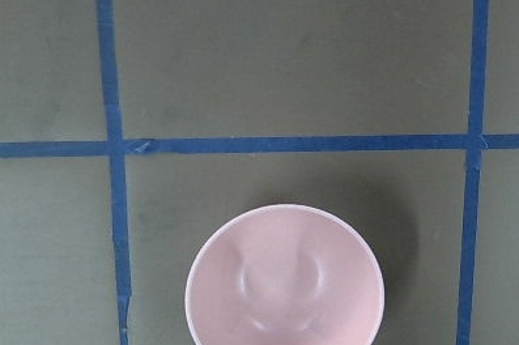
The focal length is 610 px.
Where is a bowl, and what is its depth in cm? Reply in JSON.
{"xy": [285, 294], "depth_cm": 41.6}
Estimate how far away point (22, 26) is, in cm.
36.9
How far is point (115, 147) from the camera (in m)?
0.389
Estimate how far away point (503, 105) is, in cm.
39.7
